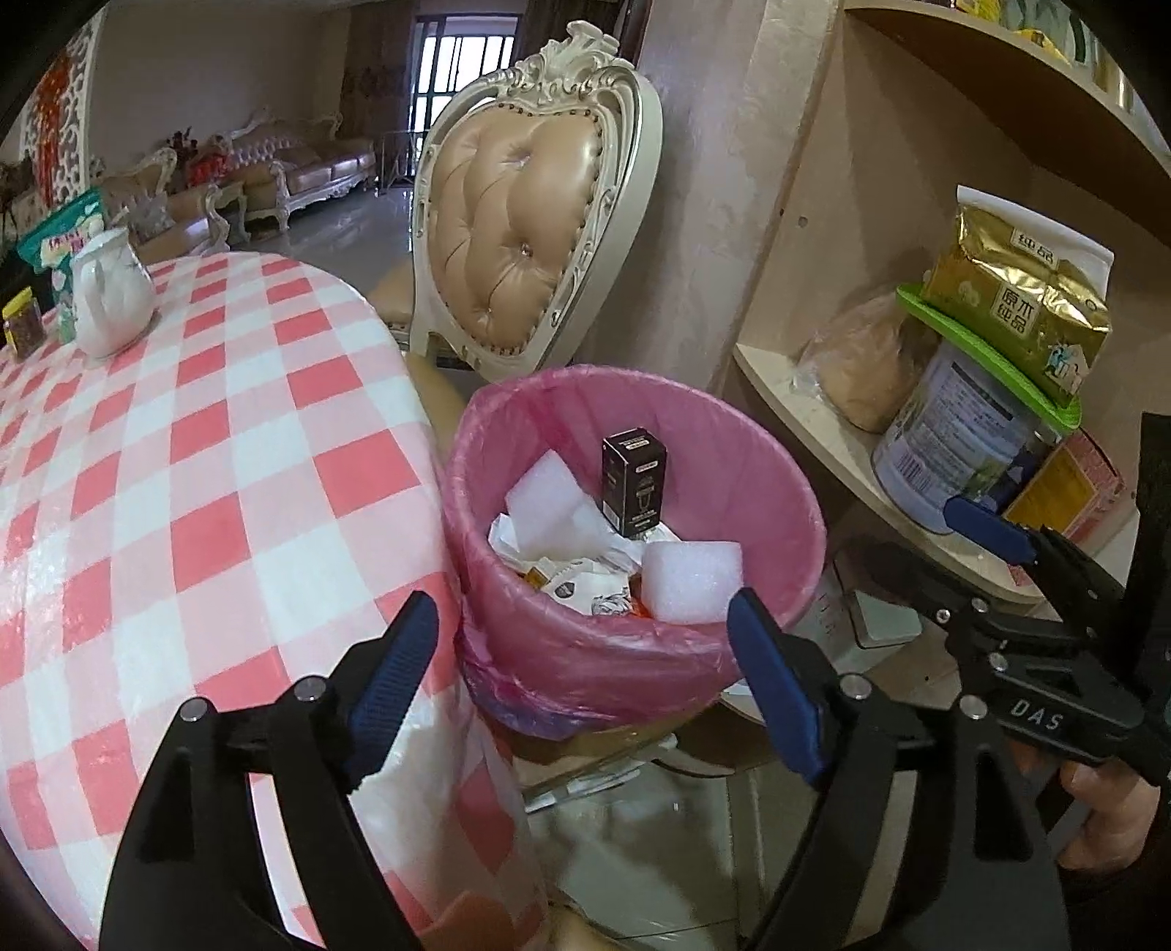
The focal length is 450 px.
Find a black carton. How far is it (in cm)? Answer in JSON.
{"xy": [634, 492], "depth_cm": 36.7}
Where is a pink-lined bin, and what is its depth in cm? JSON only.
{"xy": [623, 659], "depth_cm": 18.9}
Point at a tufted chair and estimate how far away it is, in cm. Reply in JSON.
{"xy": [528, 220], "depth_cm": 48.1}
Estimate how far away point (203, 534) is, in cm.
19.5
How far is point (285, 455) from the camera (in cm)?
24.8
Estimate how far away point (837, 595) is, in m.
0.454
